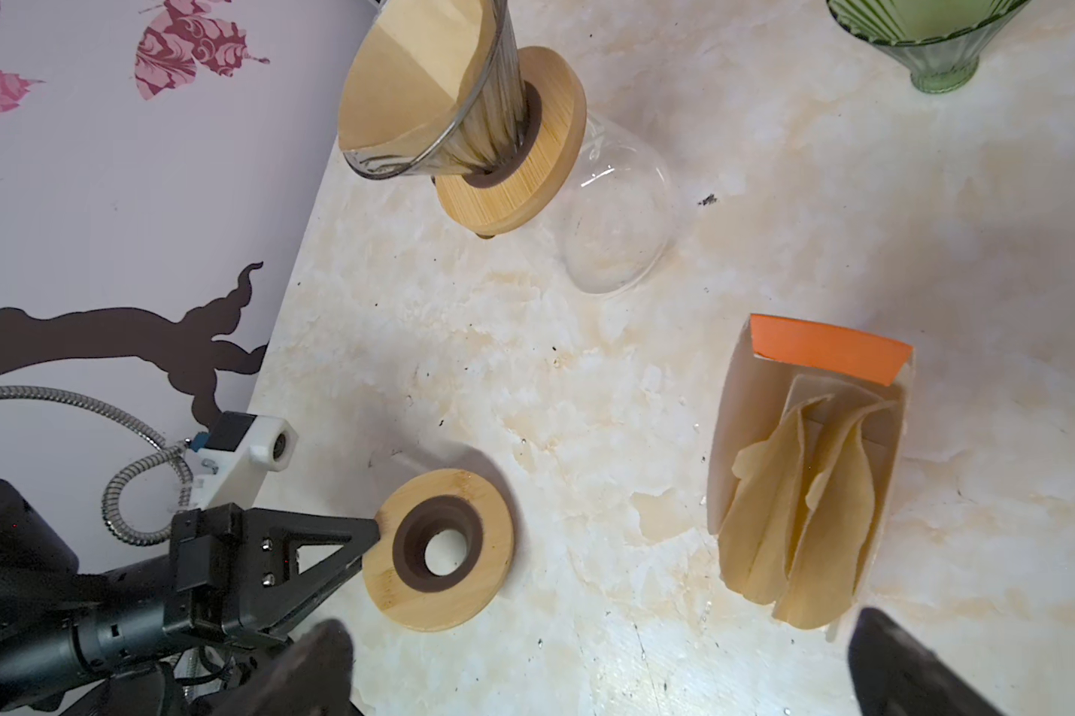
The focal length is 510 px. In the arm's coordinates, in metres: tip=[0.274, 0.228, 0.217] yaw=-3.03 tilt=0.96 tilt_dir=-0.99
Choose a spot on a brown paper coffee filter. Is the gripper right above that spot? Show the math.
Brown paper coffee filter: pixel (420, 59)
Where the gripper would land: (781, 587)
Gap right in the image ~ -0.122 m
Gap up in the image ~ 0.238 m
Image right, in the arm's axes = (cos(yaw), sin(yaw)) = (cos(-3.03), sin(-3.03)) = (-0.994, -0.111)
Image up, in the arm's axes = (-sin(yaw), cos(yaw)) = (0.111, -0.994)
Move = gap right * image right + gap up * image up = -0.122 * (-0.994, -0.111) + 0.238 * (0.111, -0.994) = (0.148, -0.223) m
Goal = tip + move = (0.274, 0.228) + (0.148, -0.223) = (0.422, 0.005) m
Length of the move = sqrt(0.148**2 + (-0.223)**2) = 0.268 m
Lined up (within 0.02 m)? 0.268 >= 0.02, so no
